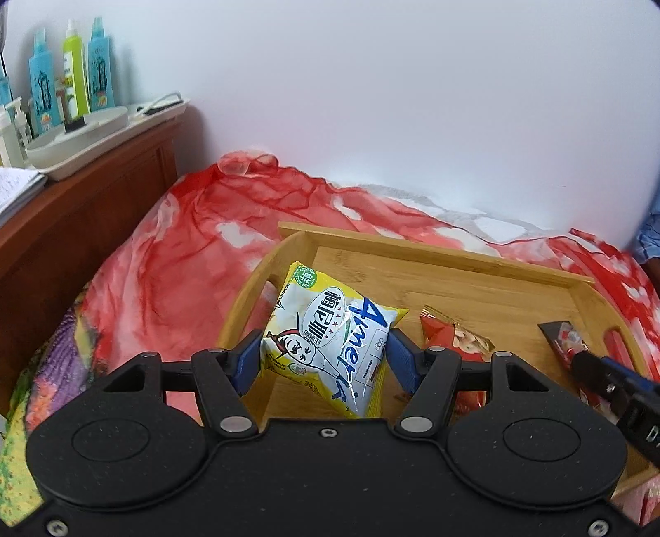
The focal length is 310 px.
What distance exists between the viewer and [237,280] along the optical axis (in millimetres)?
275

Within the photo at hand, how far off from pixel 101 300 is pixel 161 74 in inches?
17.20

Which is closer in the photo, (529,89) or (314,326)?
(314,326)

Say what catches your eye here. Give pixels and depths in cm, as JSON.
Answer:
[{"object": "red-and-white patterned cover", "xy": [173, 247], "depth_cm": 32.0}]

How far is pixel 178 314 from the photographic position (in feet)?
0.773

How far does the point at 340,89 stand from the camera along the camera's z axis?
0.430 metres

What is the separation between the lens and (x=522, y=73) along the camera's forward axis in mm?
343

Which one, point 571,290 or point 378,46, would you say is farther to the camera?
point 378,46

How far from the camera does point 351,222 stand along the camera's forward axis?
0.363 metres

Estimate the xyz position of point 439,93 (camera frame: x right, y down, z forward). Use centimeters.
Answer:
(17.2, -25.7, 40.2)

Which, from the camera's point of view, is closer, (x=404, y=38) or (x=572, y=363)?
(x=572, y=363)

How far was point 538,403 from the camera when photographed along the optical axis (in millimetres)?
57

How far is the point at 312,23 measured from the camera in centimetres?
36.6

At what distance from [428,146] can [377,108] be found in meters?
0.103

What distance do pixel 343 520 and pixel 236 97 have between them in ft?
1.811

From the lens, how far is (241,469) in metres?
0.046

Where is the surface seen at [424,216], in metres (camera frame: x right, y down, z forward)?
(0.131, -0.059, 0.399)

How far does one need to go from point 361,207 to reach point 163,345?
293 mm
